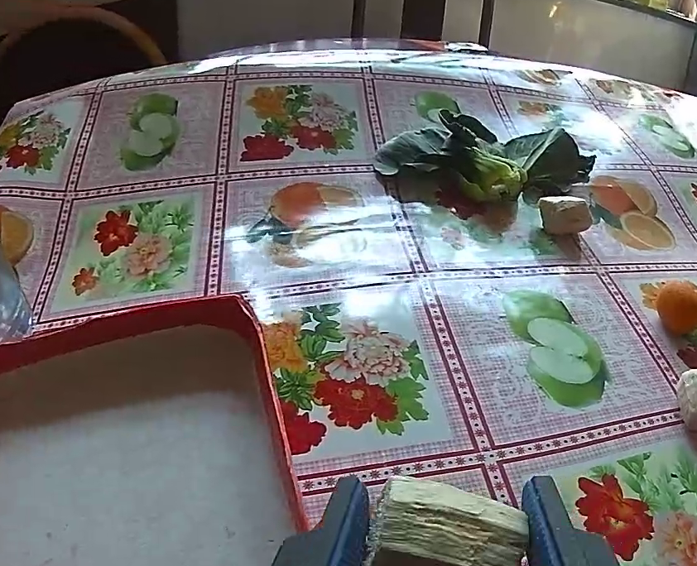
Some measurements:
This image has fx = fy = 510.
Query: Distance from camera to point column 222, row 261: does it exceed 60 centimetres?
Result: no
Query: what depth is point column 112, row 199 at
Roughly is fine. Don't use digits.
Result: thirty-six centimetres
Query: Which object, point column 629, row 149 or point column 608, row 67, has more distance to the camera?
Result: point column 608, row 67
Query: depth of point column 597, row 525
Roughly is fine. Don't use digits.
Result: eighteen centimetres
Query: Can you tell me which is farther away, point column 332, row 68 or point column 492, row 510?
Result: point column 332, row 68
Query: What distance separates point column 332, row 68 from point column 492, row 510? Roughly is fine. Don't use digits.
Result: forty-three centimetres
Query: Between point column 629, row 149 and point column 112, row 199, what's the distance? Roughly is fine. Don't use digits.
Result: forty-five centimetres
